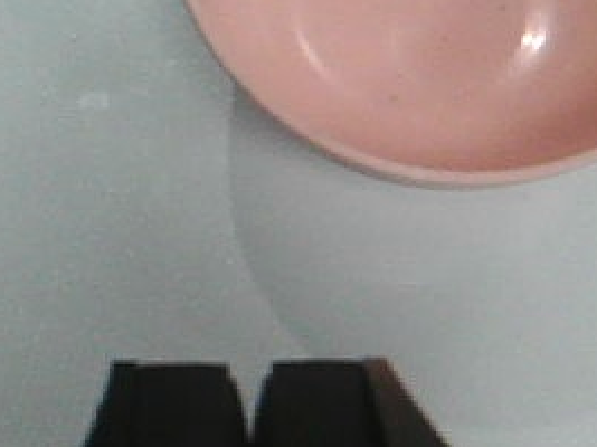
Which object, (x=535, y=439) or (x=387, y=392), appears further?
(x=535, y=439)

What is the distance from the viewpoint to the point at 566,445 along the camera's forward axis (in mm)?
278

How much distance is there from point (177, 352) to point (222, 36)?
82 mm

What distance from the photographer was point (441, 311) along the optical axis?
286 millimetres

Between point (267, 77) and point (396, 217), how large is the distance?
5.2 cm

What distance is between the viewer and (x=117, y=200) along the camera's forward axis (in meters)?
0.292

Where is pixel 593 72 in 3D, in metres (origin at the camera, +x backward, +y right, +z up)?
(-0.274, 0.073, 0.038)

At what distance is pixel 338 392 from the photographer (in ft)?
0.341

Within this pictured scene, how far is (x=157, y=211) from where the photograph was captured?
0.291 m

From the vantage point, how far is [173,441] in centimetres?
9.3

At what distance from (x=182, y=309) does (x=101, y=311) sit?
0.069ft

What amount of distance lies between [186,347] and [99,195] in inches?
1.87

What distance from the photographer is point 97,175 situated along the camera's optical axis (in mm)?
294

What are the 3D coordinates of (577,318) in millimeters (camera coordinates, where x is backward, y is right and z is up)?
(-286, 71, -24)

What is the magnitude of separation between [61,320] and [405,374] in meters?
0.089

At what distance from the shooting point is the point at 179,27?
1.003 ft

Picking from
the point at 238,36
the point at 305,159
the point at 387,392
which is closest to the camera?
the point at 387,392

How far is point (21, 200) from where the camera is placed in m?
0.291

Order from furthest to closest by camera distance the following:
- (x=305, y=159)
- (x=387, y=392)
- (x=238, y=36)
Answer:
(x=305, y=159), (x=238, y=36), (x=387, y=392)

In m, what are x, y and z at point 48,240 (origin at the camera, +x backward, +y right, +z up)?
(-0.288, -0.066, -0.004)

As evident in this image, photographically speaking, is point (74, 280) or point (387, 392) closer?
point (387, 392)

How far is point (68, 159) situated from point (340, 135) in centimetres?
7.6

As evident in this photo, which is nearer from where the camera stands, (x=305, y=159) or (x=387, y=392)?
(x=387, y=392)
